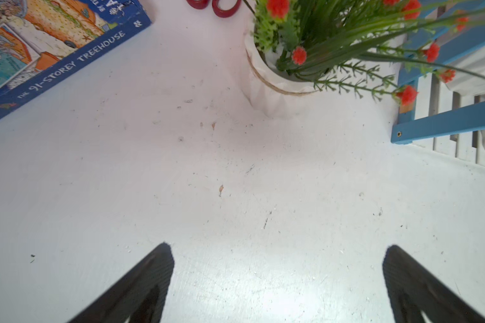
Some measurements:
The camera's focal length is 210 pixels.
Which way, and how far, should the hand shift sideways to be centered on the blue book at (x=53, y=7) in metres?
Left 0.198 m.
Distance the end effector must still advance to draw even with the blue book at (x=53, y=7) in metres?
0.157 m.
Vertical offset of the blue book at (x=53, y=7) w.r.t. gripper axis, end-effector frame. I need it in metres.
Up 0.096 m.
